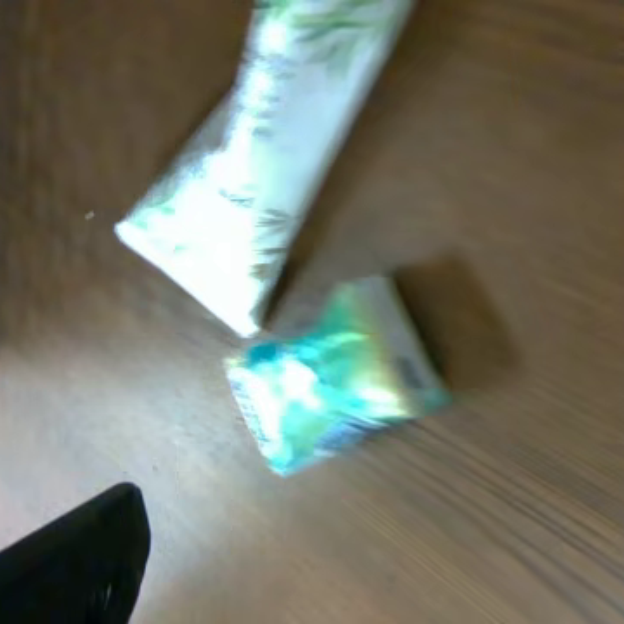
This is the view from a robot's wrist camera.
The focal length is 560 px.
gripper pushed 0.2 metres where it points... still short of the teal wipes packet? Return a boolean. False
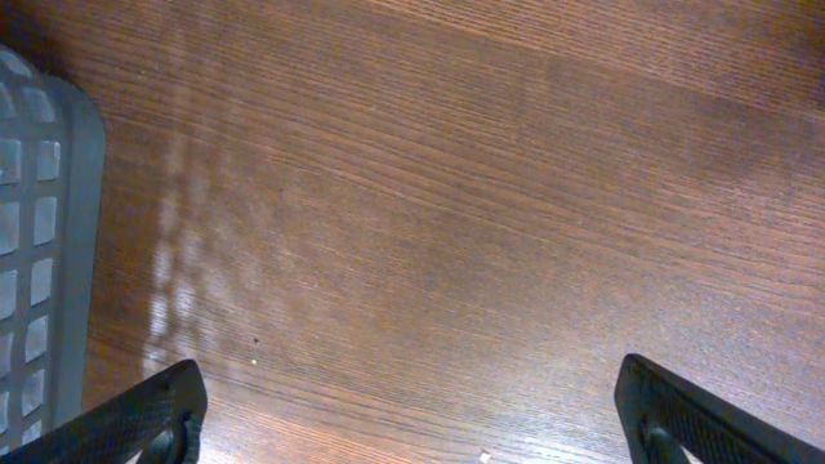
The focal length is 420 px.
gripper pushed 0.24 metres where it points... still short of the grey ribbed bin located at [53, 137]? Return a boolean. False
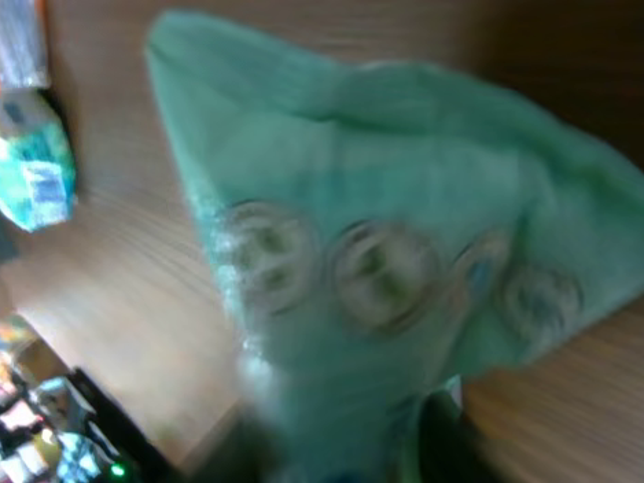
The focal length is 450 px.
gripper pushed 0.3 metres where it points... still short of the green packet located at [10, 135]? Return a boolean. False
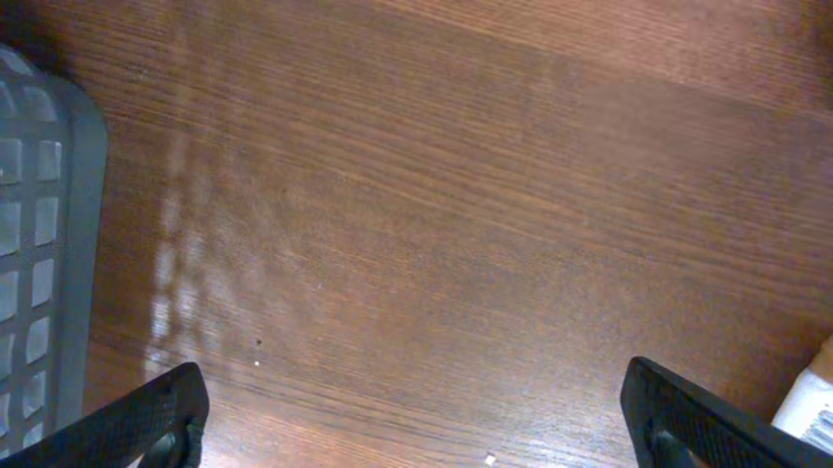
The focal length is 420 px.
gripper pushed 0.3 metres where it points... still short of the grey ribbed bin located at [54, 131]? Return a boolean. False
